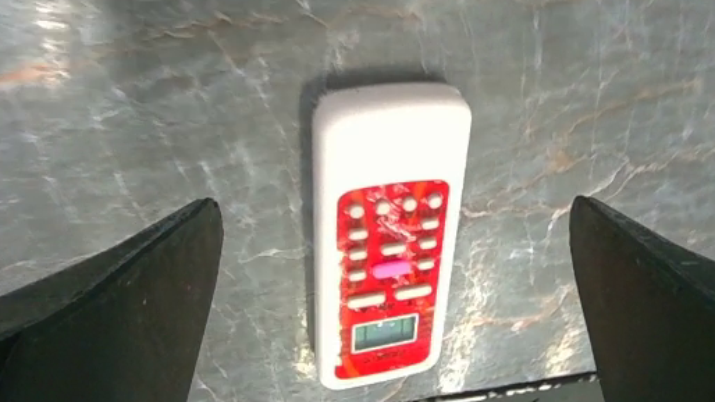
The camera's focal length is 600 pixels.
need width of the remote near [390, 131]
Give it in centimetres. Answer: 5.3 centimetres or so.
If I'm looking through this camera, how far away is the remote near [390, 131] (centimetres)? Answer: Its depth is about 19.6 centimetres.
